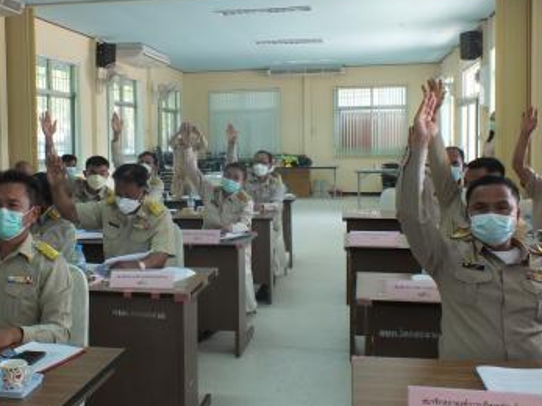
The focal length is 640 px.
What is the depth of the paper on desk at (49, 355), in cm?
181.3
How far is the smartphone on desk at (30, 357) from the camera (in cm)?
176.8
